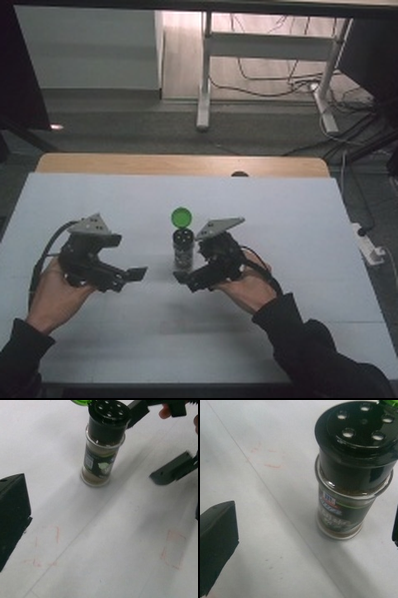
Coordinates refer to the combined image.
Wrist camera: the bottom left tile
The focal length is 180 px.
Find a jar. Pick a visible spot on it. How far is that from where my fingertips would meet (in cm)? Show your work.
Where the fingertips would meet: pixel (110, 491), depth ≈ 10.8 cm
Jar: pixel (102, 445), depth ≈ 18.0 cm
Ahead = object depth - fingertip depth = 18.0 - 10.8 = 7.2 cm
Right of the fingertips ≈ -0.4 cm
Down from the fingertips ≈ -4.9 cm
Total distance = √(ahead² + right² + down²) = √(7.2² + (-0.4)² + (-4.9)²) = 8.7 cm
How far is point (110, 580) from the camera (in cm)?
19.0
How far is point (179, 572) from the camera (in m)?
0.207
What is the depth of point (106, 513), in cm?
22.8
